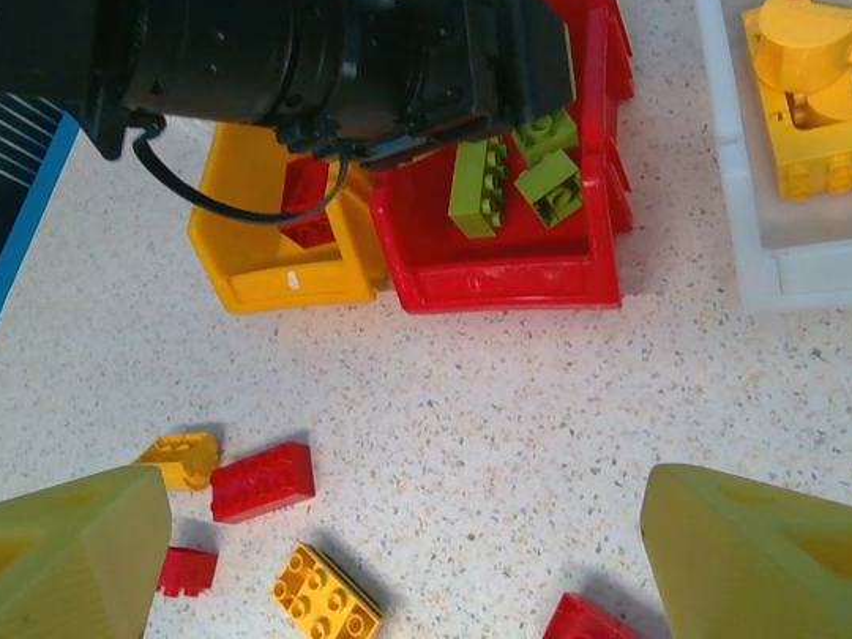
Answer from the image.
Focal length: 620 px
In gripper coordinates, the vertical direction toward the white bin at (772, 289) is down.
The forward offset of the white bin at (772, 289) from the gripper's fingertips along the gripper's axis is 15.7 centimetres.
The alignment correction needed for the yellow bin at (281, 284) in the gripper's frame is 7.5 centimetres left and 11.3 centimetres down.
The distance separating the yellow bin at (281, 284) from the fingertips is 31.3 centimetres.
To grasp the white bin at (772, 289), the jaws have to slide right.
